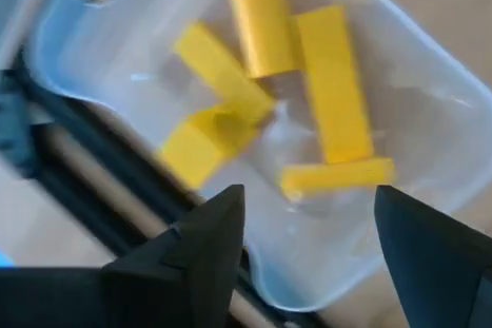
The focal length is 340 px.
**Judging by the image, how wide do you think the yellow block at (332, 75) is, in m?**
0.03 m.

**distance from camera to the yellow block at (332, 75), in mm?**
201 mm.

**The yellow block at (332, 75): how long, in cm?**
9 cm.

